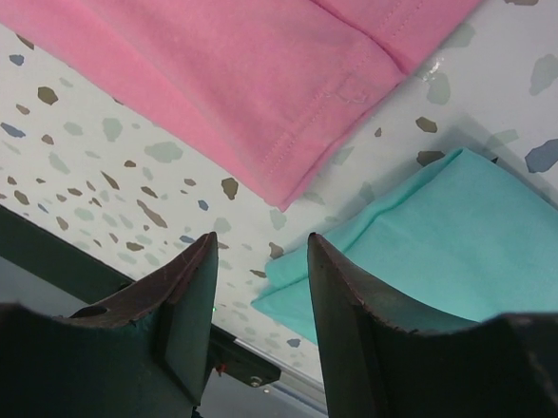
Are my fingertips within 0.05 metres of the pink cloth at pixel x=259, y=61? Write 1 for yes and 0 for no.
0

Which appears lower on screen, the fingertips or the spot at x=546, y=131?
the fingertips

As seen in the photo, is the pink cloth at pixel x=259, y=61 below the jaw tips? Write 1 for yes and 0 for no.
0

